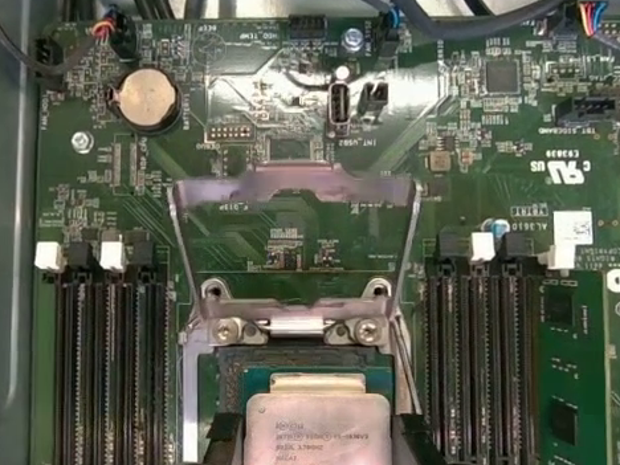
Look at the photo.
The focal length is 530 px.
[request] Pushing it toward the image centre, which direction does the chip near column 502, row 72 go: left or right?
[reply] left
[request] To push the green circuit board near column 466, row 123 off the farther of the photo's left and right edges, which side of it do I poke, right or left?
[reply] right
